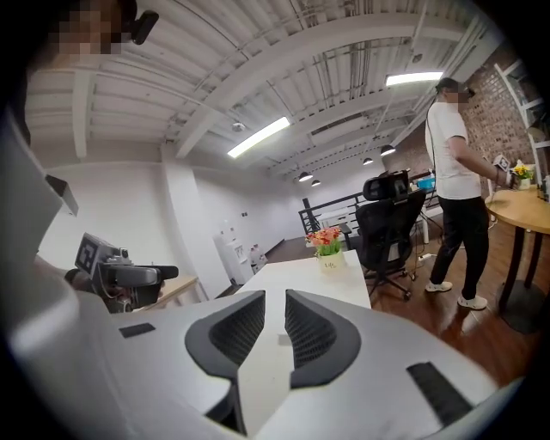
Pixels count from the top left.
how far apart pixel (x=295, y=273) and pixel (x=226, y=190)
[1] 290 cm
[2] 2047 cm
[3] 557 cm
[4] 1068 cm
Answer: 1
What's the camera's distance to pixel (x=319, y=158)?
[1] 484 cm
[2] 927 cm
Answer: 1
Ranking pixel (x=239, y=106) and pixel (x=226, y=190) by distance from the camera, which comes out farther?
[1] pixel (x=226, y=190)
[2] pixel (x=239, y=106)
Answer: 1
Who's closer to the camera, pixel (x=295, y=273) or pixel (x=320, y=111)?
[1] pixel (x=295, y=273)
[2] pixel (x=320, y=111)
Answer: 1
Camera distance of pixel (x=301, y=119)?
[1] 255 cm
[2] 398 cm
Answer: 1
